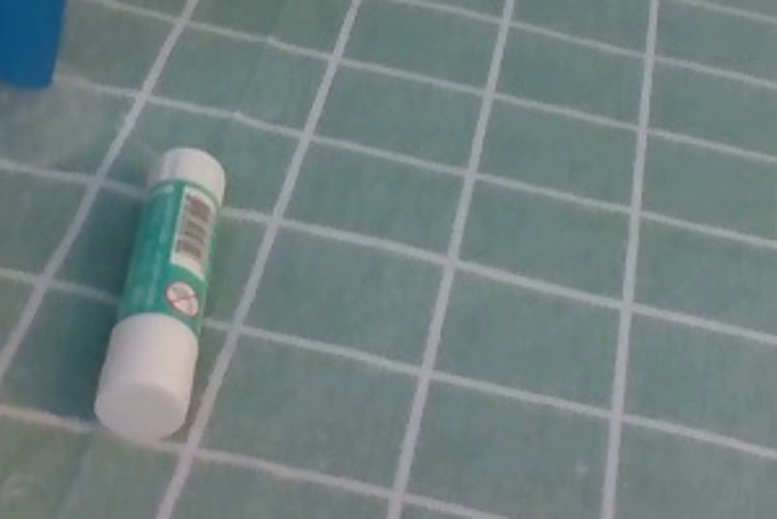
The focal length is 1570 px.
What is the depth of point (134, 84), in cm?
46.4
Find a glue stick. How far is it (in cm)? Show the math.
Pixel: (144, 389)
Endpoints: (126, 287), (203, 302)
Span in the image = sqrt((203 - 126)^2 + (302 - 287)^2) = 78 px
Physical span: about 1.8 cm
Depth = focal length * physical span / span in the image = 1570 * 1.8 / 78 = 36.2 cm
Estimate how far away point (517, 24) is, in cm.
52.4
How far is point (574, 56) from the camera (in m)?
0.52
